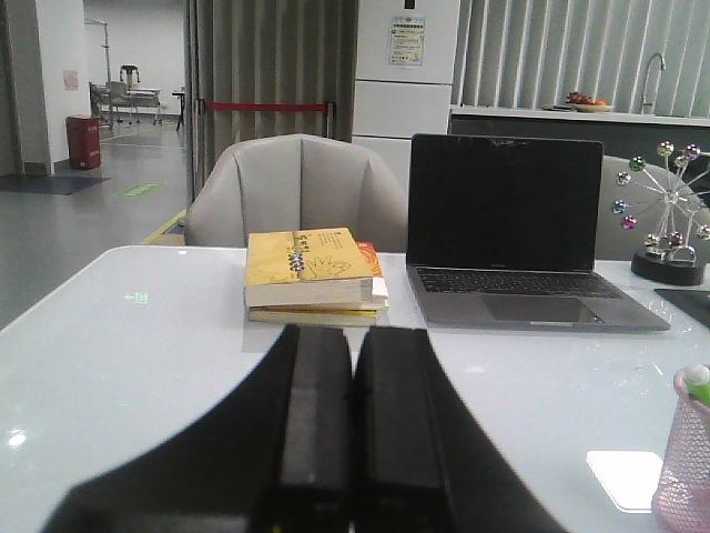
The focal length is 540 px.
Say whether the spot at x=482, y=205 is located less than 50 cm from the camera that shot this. no
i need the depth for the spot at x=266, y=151 In this image, the depth of the spot at x=266, y=151 is roughly 119.4 cm.
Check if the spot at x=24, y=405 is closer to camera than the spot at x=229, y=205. yes
